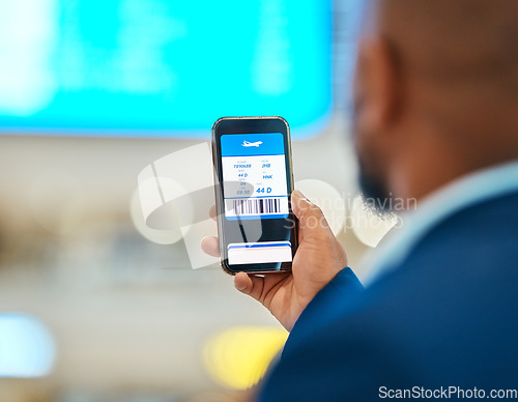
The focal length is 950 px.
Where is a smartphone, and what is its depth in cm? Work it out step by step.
Pixel: (254, 195)
Opposite edges: (248, 118), (260, 271)
Span in pixels = √((260 − 248)² + (271 − 118)²) = 153 px
Real span ≈ 14.5 cm
Distance from the camera = focal length × real span ÷ span in pixels = 950 × 14.5 ÷ 153 = 90.0 cm
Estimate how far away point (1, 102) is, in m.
1.188
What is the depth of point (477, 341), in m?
0.566
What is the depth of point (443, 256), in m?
0.581
